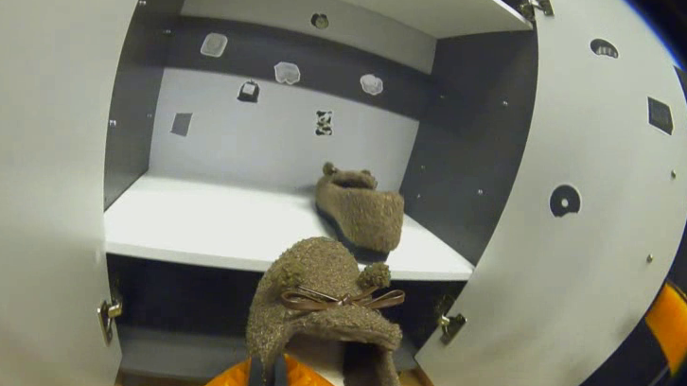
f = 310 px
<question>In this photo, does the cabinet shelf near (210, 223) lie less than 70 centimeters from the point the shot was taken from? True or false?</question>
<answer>True.</answer>
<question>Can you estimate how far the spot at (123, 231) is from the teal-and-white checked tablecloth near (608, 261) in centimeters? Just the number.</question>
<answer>Not in frame.</answer>
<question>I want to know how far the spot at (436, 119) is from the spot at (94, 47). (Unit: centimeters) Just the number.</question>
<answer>56.9</answer>
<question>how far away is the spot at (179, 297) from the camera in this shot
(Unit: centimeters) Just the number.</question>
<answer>39.6</answer>
